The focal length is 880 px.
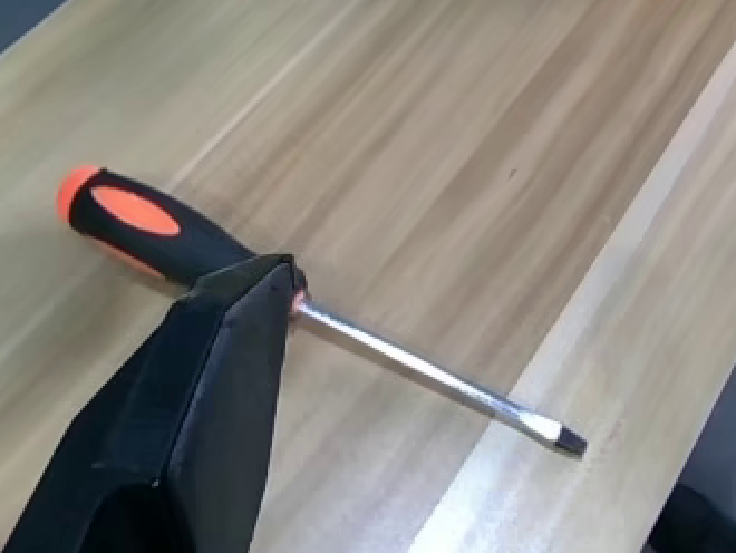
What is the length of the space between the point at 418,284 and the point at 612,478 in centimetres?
8.4

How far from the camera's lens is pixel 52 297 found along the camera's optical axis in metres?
0.292

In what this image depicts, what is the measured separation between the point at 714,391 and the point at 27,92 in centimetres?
26.5

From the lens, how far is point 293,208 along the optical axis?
299mm

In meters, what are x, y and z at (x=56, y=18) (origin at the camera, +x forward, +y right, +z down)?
(0.360, -0.122, -0.102)

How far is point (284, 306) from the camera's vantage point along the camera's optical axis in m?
0.129

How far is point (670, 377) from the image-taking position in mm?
250

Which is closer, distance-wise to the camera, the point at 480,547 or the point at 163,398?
the point at 163,398

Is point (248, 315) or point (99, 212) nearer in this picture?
point (248, 315)

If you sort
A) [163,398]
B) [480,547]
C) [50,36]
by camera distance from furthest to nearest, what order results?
[50,36] → [480,547] → [163,398]

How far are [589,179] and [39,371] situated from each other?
18.4 cm

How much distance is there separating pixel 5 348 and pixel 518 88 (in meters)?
0.191

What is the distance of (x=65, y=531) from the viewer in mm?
80

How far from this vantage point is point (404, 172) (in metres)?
0.301

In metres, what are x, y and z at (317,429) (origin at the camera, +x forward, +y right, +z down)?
(0.257, -0.014, 0.043)

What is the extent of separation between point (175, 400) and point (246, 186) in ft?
0.712

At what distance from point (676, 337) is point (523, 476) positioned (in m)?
0.064

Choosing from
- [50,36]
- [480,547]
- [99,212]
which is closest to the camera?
[480,547]

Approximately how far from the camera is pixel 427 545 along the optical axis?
0.235m

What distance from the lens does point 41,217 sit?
310mm

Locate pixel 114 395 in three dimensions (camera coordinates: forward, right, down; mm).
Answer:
(96, -26, 12)

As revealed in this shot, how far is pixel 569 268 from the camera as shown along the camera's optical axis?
274 millimetres

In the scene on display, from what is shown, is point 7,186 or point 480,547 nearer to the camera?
point 480,547
